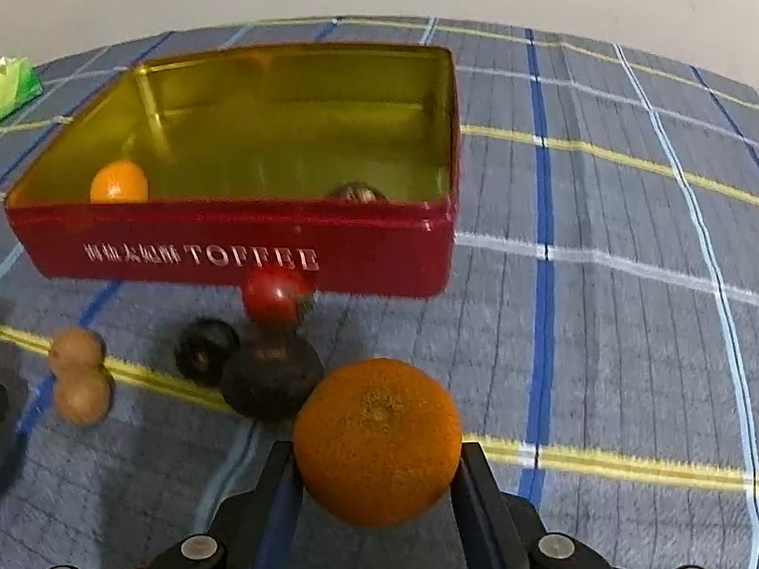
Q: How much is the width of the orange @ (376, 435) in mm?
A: 38 mm
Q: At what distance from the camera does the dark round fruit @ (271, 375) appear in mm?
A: 160 mm
